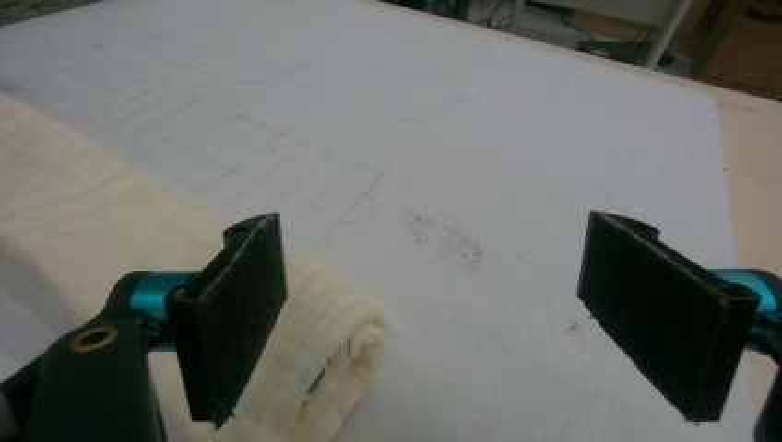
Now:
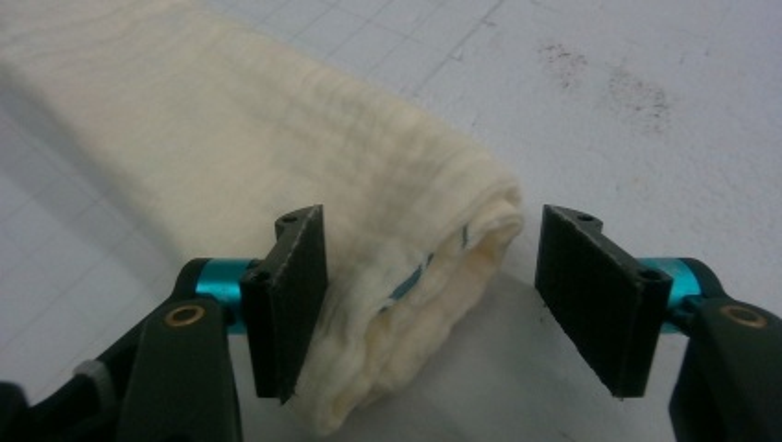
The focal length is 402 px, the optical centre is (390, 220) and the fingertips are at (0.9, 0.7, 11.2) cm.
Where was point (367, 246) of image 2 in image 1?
[287, 356]
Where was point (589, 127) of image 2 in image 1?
[433, 270]
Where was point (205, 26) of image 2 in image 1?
[164, 205]
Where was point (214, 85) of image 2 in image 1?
[166, 250]
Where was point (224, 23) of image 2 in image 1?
[179, 202]
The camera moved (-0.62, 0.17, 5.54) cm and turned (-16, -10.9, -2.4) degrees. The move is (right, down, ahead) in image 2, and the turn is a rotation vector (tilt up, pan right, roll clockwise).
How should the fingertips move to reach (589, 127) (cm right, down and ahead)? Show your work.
Match in image 1: (433, 270)
Lens distortion: small
With the camera's turn undone = (433, 270) rotated by (16, 10.9, 2.4) degrees = (514, 160)
Disparity in x = 514 − 589 = -75 px
Pixels from centre = 514 − 390 = 124 px
Depth = (focal length × move right − pixels from centre × move ahead) ÷ disparity = (402 × (-0.62) − 124 × 5.54) ÷ (-75) = (-249.24 − 686.96) ÷ (-75) = -936.2 ÷ (-75) = 12.5 cm
Right of the camera = (x − centre x) × depth ÷ focal length = (589 − 390) × 12.5 ÷ 402 = 6.2 cm
Down from the camera = (y − centre y) × depth ÷ focal length = (127 − 220) × 12.5 ÷ 402 = -2.9 cm
Offset = (right, down, depth) − fingertips = (6.2, -2.9, 12.5) − (0.9, 0.7, 11.2) = (5.3, -3.6, 1.3) cm
Between the fingers? no
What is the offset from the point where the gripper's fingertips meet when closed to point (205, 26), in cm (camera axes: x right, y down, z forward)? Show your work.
Match in image 1: (164, 205)
Lens distortion: small
With the camera's turn undone = (164, 205) rotated by (16, 10.9, 2.4) degrees = (251, 86)
Disparity in y = 86 − 26 = 60 px
Pixels from centre = 86 − 220 = -134 px
Depth = (focal length × move down − pixels from centre × move ahead) ÷ disparity = (402 × 0.17 − (-134) × 5.54) ÷ 60 = (68.34 − (-742.36)) ÷ 60 = 810.7 ÷ 60 = 13.5 cm
Right of the camera = (x − centre x) × depth ÷ focal length = (205 − 390) × 13.5 ÷ 402 = -6.2 cm
Down from the camera = (y − centre y) × depth ÷ focal length = (26 − 220) × 13.5 ÷ 402 = -6.5 cm
Offset = (right, down, depth) − fingertips = (-6.2, -6.5, 13.5) − (0.9, 0.7, 11.2) = (-7.1, -7.2, 2.3) cm
Between the fingers? no
